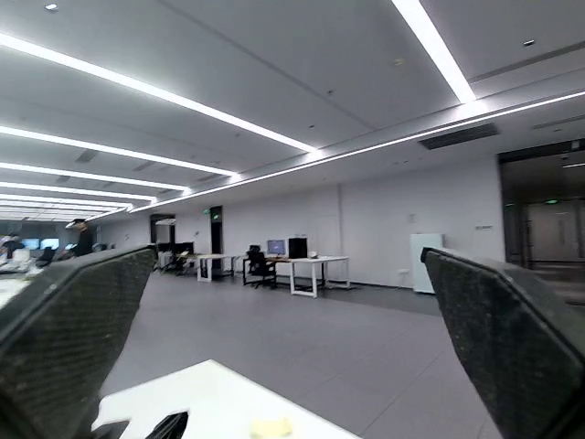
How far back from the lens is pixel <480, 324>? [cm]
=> Pixel <480, 324> lies at roughly 6.6 cm from the camera.
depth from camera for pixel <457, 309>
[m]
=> From the viewpoint of this photo, pixel <457, 309> is 0.075 m away.
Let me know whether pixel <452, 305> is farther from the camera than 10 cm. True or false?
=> false
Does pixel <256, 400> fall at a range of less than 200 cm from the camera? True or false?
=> true
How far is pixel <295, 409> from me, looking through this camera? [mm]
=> The distance from the camera to pixel <295, 409> is 601 mm.
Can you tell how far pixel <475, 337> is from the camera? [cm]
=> The camera is separated from pixel <475, 337> by 6.8 cm.
